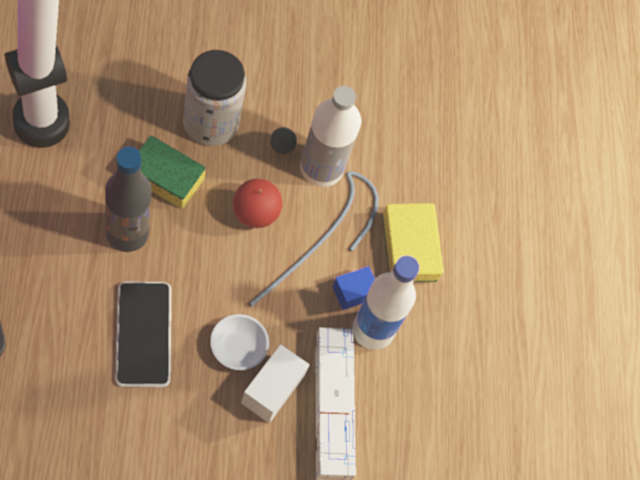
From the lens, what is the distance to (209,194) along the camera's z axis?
1837mm

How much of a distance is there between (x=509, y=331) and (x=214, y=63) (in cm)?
56.0

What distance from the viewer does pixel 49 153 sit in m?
1.826

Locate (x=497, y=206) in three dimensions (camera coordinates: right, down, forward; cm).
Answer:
(26.3, -5.0, 189.7)

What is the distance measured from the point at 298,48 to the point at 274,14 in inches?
2.72

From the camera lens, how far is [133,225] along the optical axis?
170.3cm

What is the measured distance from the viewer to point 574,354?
1.819 meters

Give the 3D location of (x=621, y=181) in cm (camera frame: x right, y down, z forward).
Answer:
(45.8, -8.9, 194.5)

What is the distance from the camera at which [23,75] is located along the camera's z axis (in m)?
1.666

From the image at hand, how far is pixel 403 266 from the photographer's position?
158.0cm

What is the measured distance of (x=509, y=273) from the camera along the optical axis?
73.06 inches

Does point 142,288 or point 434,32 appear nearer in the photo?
point 142,288

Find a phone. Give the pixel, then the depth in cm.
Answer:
(143, 334), 173.0 cm

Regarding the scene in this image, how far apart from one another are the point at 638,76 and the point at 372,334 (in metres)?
0.653

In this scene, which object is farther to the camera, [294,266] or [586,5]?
[586,5]

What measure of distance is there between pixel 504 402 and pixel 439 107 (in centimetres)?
46.7

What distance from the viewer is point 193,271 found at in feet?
5.859

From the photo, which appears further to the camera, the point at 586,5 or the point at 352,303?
the point at 586,5
